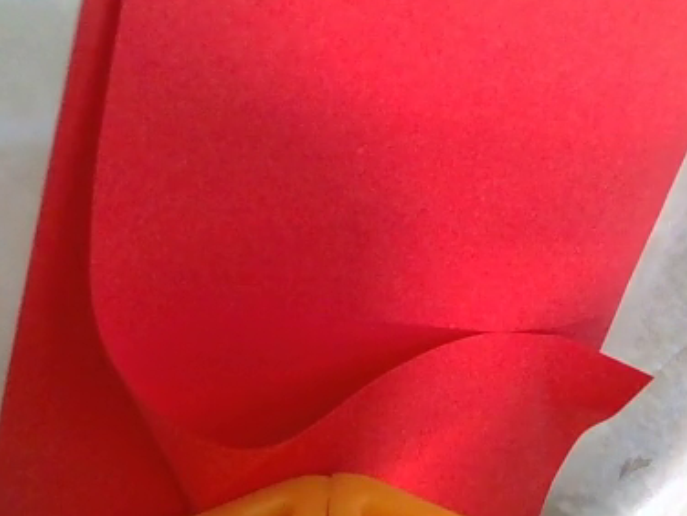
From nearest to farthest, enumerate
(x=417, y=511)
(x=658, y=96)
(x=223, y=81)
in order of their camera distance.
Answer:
1. (x=223, y=81)
2. (x=417, y=511)
3. (x=658, y=96)

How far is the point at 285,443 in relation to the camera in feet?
0.270

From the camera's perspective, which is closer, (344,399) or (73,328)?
(73,328)

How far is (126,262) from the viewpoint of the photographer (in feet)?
0.201

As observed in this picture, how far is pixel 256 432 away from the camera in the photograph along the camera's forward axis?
0.262ft

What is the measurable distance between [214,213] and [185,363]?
0.051ft

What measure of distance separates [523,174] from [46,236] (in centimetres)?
5.8

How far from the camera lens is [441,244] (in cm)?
8.5

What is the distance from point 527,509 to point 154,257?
89 mm

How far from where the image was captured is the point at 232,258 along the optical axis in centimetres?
6.8

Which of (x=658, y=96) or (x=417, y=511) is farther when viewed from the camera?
(x=658, y=96)

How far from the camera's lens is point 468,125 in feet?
0.263

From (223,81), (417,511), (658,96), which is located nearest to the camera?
(223,81)

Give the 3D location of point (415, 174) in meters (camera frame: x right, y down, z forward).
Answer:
(0.008, -0.009, 0.078)

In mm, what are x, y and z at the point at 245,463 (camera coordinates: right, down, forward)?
(-11, 23, 80)

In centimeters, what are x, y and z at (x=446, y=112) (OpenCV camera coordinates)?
(1.1, -1.6, 7.7)

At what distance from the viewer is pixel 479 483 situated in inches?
4.40

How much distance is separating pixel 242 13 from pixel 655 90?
67 mm

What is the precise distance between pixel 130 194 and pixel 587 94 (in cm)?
6.0

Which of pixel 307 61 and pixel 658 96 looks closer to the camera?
pixel 307 61

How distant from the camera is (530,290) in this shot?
101 millimetres

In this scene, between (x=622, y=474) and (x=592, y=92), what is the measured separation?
0.101m

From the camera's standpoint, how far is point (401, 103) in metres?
0.073
